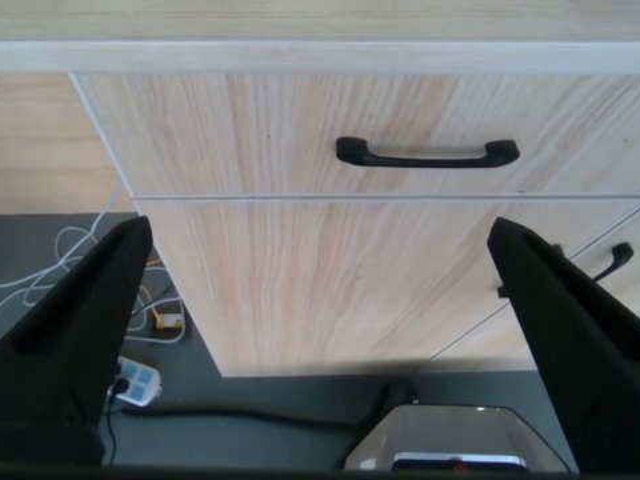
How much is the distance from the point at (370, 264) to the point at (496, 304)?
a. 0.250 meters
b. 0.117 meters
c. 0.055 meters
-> a. 0.250 meters
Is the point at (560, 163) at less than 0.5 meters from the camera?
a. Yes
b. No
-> a. Yes
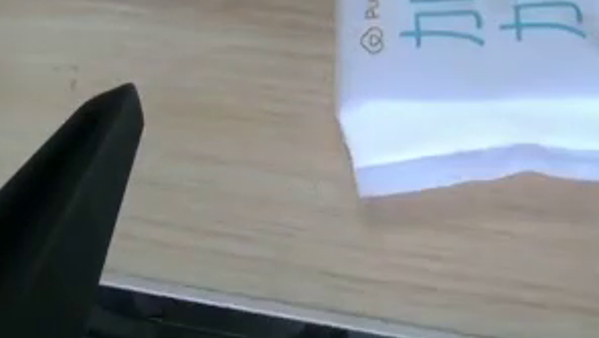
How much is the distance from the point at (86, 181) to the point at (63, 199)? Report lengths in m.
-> 0.005 meters
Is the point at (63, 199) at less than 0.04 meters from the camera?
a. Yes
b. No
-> b. No
